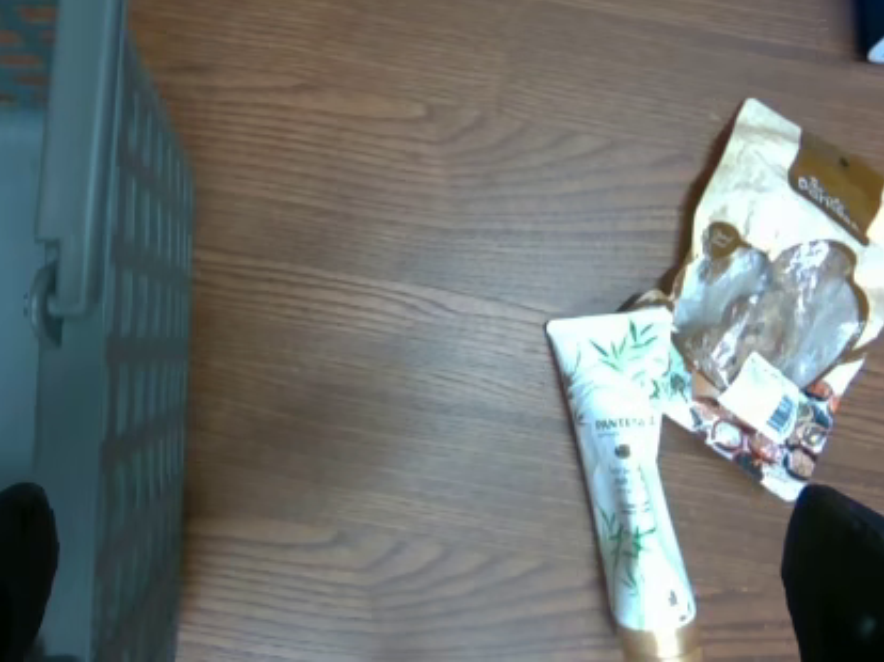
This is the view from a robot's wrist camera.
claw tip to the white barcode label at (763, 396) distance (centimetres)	41
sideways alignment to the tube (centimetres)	13 right
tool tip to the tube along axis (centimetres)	29
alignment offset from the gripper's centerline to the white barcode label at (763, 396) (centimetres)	22 right, then 19 down
